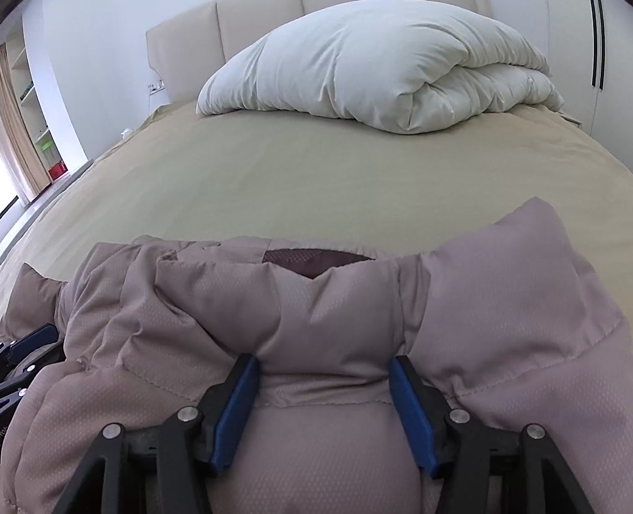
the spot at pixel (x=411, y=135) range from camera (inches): 13.6
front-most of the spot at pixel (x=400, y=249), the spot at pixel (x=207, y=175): spot at pixel (x=400, y=249)
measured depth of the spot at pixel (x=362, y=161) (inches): 11.7
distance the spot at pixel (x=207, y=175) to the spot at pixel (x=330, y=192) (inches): 7.9
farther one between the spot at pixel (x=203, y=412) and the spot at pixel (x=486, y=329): spot at pixel (x=486, y=329)
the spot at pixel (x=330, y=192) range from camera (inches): 10.2
